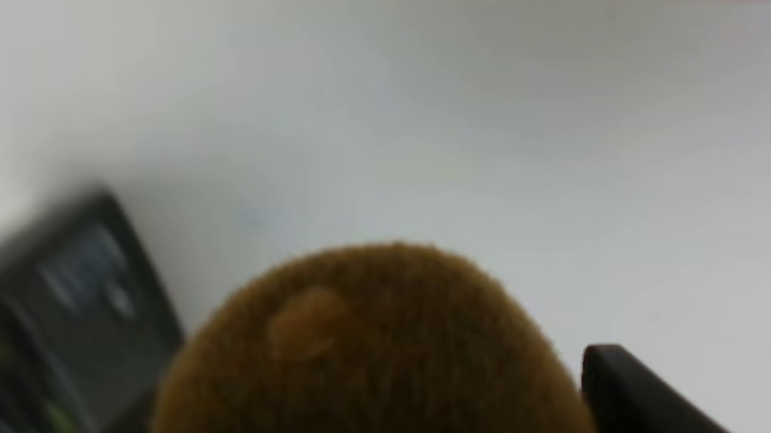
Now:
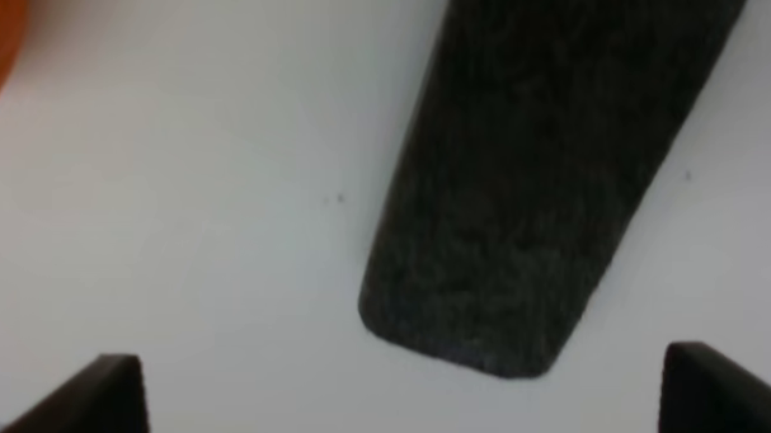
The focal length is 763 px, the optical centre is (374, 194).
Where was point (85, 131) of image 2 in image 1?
out of view
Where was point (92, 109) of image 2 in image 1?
out of view
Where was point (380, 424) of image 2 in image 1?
out of view
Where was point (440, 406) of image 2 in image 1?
out of view
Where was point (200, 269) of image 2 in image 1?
out of view
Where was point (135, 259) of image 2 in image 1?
out of view
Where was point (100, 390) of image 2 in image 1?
on the gripper
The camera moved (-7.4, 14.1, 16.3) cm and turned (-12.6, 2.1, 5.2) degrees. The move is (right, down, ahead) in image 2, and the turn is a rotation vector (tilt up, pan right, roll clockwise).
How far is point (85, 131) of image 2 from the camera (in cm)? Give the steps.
In image 1: out of view, so can't triangulate
Depth by eye ≈ 19.7 cm
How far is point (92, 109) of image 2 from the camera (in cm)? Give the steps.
In image 1: out of view, so can't triangulate
Depth by eye ≈ 19.3 cm
